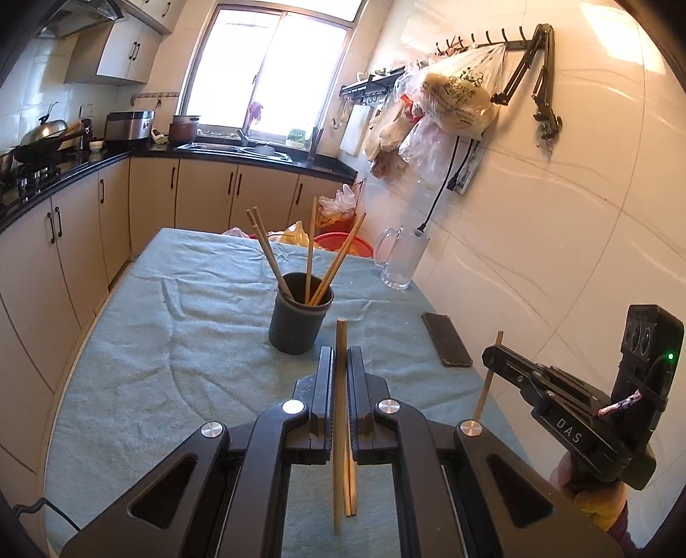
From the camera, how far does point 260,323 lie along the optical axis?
1.385 feet

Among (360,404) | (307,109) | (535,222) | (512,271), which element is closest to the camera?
(360,404)

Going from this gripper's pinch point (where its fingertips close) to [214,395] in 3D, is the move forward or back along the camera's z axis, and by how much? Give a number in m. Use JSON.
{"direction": "forward", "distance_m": 0.153}

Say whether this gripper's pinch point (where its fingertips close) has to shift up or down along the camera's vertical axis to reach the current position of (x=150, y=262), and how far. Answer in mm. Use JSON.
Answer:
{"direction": "up", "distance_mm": 82}

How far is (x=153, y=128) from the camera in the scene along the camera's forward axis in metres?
1.342

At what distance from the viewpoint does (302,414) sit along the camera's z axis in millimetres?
73

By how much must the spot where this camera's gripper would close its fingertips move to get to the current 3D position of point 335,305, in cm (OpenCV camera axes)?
(-1.2, 0.4, 40.0)

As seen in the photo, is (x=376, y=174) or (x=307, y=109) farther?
(x=307, y=109)

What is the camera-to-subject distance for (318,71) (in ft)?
5.094

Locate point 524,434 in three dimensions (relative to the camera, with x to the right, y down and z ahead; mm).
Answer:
(423, 341, 427)

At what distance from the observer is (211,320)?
0.387m

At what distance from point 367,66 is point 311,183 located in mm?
1168

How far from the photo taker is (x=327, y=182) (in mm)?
1507

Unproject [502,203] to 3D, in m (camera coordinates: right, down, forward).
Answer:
(0.425, -0.218, 0.575)

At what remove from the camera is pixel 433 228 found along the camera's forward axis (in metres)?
0.842

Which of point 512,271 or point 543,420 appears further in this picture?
point 512,271

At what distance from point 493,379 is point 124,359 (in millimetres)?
754

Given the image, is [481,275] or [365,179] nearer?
[481,275]

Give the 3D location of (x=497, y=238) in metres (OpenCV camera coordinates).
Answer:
(0.408, -0.123, 0.596)

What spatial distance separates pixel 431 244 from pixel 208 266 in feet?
2.257

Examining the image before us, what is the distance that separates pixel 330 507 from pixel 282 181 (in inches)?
60.28

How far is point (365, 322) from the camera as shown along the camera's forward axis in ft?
1.694

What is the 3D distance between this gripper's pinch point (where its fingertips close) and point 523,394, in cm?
13.7

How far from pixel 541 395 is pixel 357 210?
56.31 inches

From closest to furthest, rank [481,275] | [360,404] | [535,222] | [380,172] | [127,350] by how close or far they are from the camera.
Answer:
[360,404] < [127,350] < [535,222] < [481,275] < [380,172]

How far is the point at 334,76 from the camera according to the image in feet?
5.125

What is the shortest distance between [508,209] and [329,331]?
0.535m
